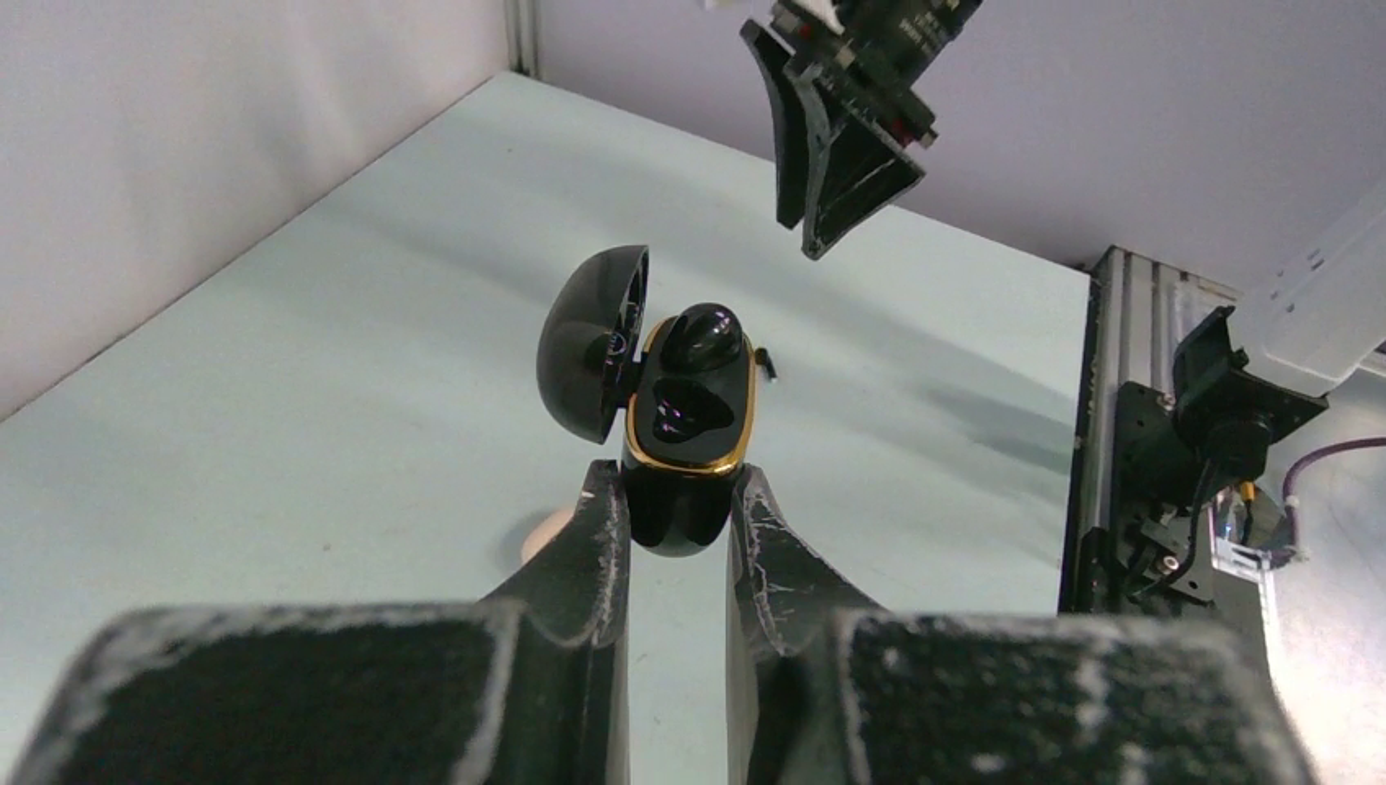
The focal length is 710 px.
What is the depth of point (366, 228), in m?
0.638
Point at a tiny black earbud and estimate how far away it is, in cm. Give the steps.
Position in the image: (705, 342)
Opposite edges: (663, 347), (741, 328)
Span in the image = √((741 - 663)² + (347 - 328)²) = 80 px
Actual span ≈ 1.5 cm
Depth = focal length × actual span / span in the image = 710 × 1.5 / 80 = 13.3 cm
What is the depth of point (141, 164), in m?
0.503
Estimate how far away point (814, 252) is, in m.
0.423
